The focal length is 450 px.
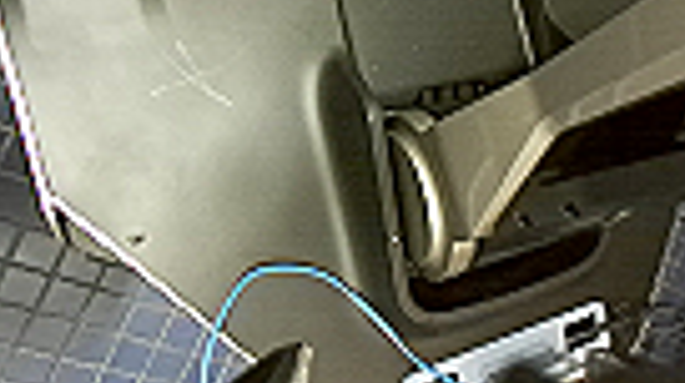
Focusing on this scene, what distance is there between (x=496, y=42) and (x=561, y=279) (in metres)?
0.22

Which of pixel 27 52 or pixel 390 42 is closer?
pixel 27 52

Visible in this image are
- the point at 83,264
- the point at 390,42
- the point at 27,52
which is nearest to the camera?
the point at 27,52

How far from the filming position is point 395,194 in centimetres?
32.9

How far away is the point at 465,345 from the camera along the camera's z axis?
392 millimetres

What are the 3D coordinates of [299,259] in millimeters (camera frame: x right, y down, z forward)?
(-33, 52, 352)

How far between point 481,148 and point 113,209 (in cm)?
24.7

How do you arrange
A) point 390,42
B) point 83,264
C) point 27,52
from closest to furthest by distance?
1. point 27,52
2. point 390,42
3. point 83,264

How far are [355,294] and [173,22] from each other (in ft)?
0.79

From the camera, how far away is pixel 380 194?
12.87 inches

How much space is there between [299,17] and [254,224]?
158 mm

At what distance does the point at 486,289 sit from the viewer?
1.255 ft

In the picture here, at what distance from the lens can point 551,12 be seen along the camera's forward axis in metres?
0.40

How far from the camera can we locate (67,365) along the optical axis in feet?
2.10

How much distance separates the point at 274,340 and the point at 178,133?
170mm

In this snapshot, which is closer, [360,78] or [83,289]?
[360,78]

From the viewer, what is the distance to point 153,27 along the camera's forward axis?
0.32m

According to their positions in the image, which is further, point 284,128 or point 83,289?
point 83,289

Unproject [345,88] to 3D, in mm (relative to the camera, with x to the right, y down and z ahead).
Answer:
(2, -75, 330)

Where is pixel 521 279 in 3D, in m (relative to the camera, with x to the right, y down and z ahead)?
(0.155, 0.077, 0.387)

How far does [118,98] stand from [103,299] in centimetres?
42.3

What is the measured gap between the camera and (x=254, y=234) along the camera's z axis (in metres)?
0.34

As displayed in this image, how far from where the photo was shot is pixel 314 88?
13.45 inches
